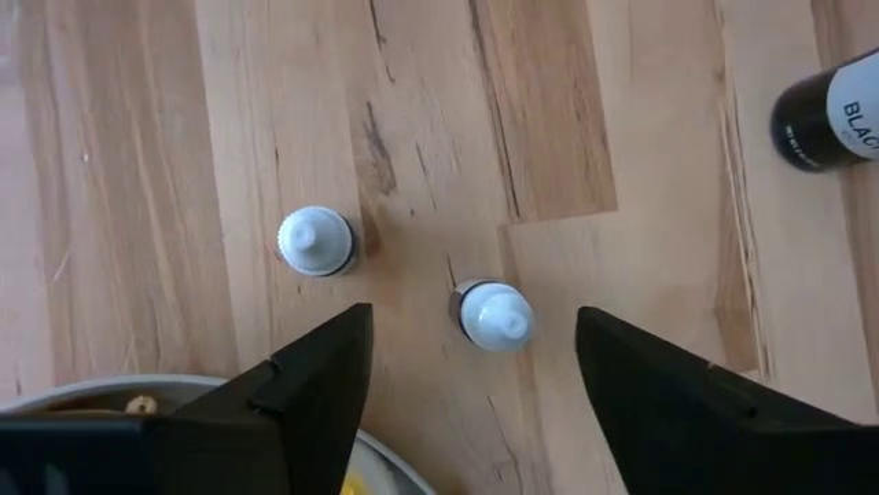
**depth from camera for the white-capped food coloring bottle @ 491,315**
~10.6cm

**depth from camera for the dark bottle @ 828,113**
~13.9cm

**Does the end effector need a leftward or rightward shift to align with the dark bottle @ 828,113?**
Right

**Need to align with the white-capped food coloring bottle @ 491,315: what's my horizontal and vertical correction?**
0.1cm to the right; 0.5cm up

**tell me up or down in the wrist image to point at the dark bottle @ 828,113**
Up

